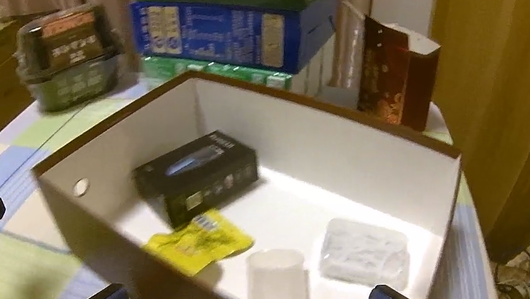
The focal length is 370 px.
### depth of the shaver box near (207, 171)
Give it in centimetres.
40.5 centimetres, roughly.

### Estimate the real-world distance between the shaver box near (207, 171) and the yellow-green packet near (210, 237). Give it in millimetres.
75 millimetres

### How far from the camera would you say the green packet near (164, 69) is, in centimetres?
55.7 centimetres, roughly.

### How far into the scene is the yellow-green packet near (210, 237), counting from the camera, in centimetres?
I'd say 38.3 centimetres.

